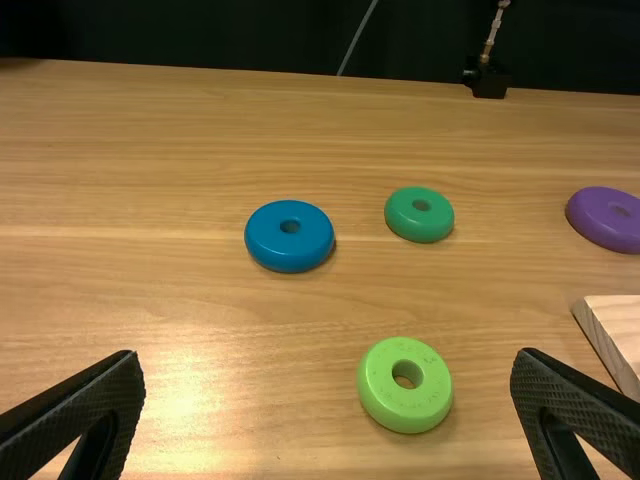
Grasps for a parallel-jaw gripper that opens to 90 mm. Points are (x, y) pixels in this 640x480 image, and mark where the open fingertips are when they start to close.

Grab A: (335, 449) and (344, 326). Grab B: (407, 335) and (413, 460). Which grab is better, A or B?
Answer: B

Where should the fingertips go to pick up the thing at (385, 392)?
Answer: [[343, 358], [464, 425]]

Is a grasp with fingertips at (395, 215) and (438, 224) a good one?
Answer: No

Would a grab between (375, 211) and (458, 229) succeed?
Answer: Yes

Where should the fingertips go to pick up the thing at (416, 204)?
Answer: [[372, 207], [464, 233]]

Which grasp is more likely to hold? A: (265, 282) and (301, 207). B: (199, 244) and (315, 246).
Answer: A

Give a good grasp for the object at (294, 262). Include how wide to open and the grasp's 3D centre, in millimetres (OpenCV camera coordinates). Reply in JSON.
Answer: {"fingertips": [[232, 239], [345, 242]], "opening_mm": 86, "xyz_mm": [-26, 2, 300]}

